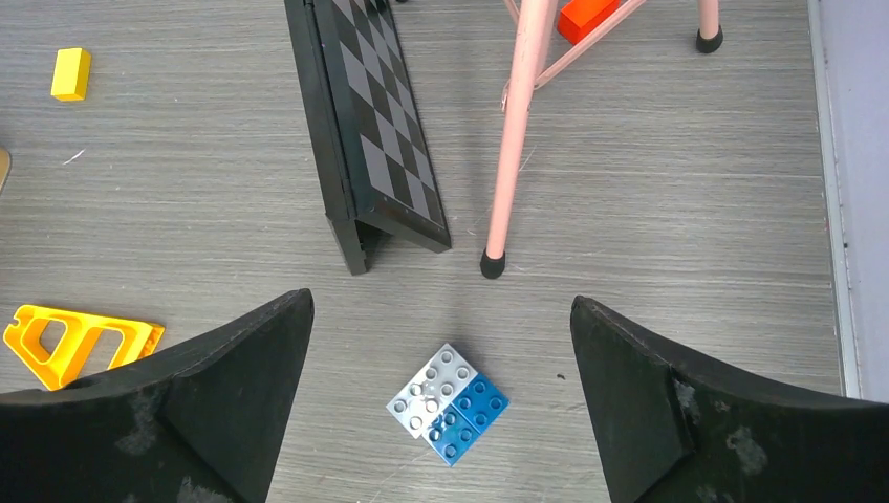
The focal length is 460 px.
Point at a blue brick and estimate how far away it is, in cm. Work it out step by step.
Location: (479, 403)
Edge pixels: (465, 418), (495, 388)
Apparent size = √((495 − 465)² + (418 − 388)²) = 42 px
Real size ≈ 3.2 cm
Distance from the camera = focal length × real size / apparent size = 460 × 3.2 / 42 = 35.0 cm
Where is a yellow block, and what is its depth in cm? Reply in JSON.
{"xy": [72, 58], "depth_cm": 44.7}
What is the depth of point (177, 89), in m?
0.44
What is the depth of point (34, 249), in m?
0.42
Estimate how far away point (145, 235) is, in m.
0.41
